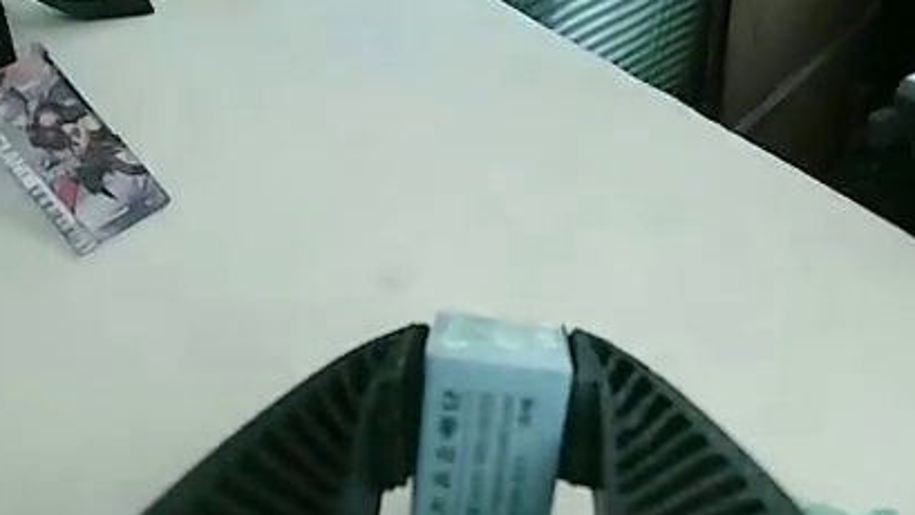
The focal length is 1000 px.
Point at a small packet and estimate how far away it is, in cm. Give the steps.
Pixel: (25, 110)
Edges: (15, 176), (94, 109)
Apparent size = √((94 - 15)² + (176 - 109)²) = 104 px
Real size ≈ 4.5 cm
Distance from the camera = focal length × real size / apparent size = 1000 × 4.5 / 104 = 43.3 cm
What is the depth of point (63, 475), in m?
0.36
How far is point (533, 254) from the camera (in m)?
0.46
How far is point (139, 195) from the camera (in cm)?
45.0
